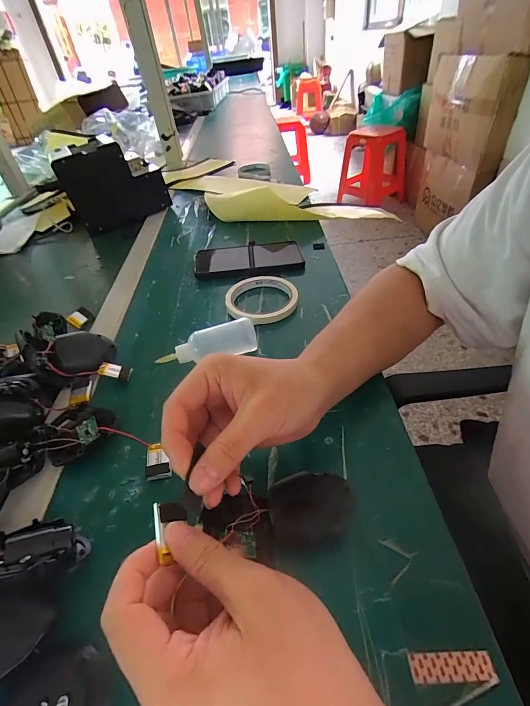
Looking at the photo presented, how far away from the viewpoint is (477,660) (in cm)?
19.3

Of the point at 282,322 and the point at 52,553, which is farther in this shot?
the point at 282,322

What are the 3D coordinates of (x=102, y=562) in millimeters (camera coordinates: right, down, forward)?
(-113, 145, 242)

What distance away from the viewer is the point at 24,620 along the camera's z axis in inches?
8.15

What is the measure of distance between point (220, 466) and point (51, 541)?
13.5 centimetres

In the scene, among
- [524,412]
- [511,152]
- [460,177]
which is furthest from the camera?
[460,177]

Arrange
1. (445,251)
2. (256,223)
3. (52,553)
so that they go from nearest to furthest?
(52,553), (445,251), (256,223)

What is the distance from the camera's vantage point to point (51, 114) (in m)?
1.299

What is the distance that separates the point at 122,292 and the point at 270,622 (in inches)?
27.91

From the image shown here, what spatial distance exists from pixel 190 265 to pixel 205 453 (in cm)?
41.6

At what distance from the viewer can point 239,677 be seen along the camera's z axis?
139 mm

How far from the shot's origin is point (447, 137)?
6.529 ft

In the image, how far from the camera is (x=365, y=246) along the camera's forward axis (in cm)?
232.4

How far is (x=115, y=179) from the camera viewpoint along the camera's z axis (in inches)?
27.29

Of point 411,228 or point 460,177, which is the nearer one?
point 460,177

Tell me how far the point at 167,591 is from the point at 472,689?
16.9 centimetres

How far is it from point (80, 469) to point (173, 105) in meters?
1.953

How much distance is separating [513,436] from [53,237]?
0.867m

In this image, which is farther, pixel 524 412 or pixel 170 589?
pixel 524 412

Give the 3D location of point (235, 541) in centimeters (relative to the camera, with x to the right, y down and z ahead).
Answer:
(-2.0, 13.0, 24.0)

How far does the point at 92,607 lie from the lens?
222 mm

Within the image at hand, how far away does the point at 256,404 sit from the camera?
0.209m

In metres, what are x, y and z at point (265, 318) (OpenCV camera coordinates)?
(0.001, -0.043, 0.429)
